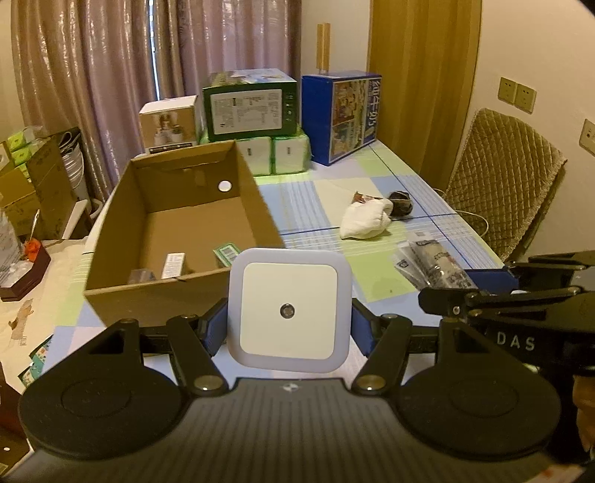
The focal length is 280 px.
When the spot at pixel (369,265) and the spot at pixel (180,418) are compared by distance to the camera, the closer is the spot at pixel (180,418).
In this image, the depth of the spot at pixel (282,64) is roughly 54 inches.
The spot at pixel (420,312) sits 14 inches from the camera.
Seen from the camera, the spot at pixel (290,107) lies at a depth of 22 inches.
